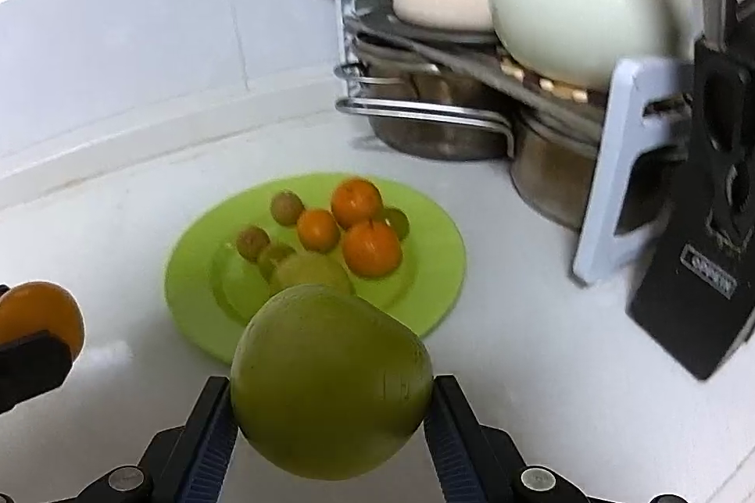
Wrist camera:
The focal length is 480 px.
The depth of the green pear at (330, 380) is 4 inches.
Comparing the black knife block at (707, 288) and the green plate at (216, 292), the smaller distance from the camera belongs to the black knife block.
